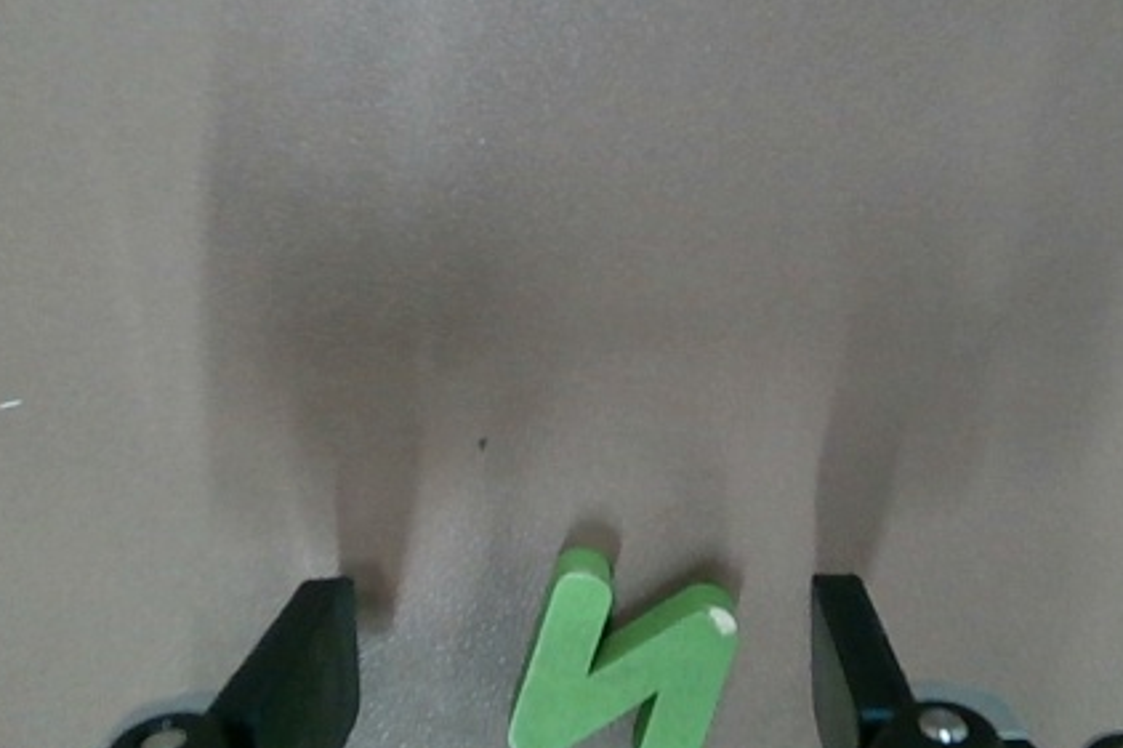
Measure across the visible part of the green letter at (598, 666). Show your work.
Actual size ≈ 3.0 cm
Edge pixels: (532, 647), (716, 700)
Apparent size = √((716 − 532)² + (700 − 647)²) = 191 px
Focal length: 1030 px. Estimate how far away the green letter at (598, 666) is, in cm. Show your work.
Distance = focal length × actual size / apparent size = 1030 × 3.0 / 191 = 16.2 cm
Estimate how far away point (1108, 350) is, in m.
0.16
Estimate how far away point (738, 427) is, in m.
0.16
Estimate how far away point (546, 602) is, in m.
0.16
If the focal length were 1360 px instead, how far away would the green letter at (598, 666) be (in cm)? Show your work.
Distance = focal length × actual size / apparent size = 1360 × 3.0 / 191 = 21.4 cm
